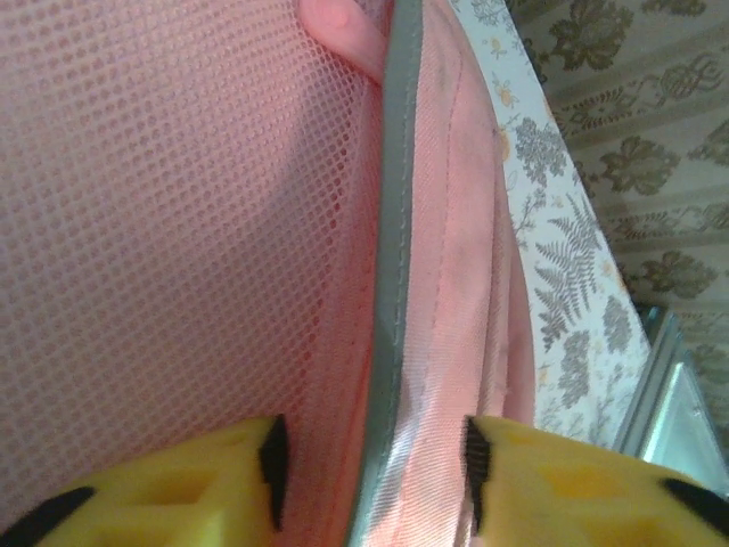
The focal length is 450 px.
[request] Is pixel 660,174 more in the foreground than pixel 210,449? (yes/no)
[reply] no
[request] How far is pixel 635,205 to pixel 660,174? Measure in mm. A rough figure will do. Write numbers in words.
[reply] forty-three millimetres
[request] Distance of pixel 580,144 from the lens? Measure in mm. A rough figure will do. Write numbers in words.
[reply] four hundred seventy-four millimetres
[request] the depth at pixel 658,74? Measure in mm. A rough figure will do. Write numbers in words.
[reply] three hundred ninety-two millimetres
[request] In this image, is pixel 492,37 over 200 millimetres away from the camera? (yes/no)
[reply] yes
[request] Tell me the distance between pixel 210,449 and pixel 608,31. Measure in mm. A rough figure will do. Write numbers in words.
[reply] four hundred seventy-three millimetres
[request] If I drew a straight line from pixel 492,37 to pixel 658,74, how long would it be? Measure in mm. A rough figure will do. Write numbers in words.
[reply] one hundred sixty-seven millimetres
